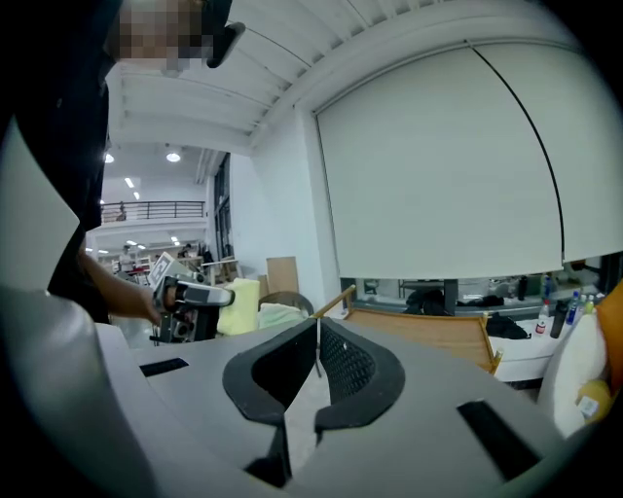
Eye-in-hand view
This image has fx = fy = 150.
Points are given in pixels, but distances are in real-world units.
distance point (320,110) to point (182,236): 6110mm
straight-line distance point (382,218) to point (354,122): 923mm
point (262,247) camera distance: 1902mm
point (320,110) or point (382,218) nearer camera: Point (382,218)
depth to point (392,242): 992mm
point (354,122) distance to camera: 1065mm
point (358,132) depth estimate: 1059mm
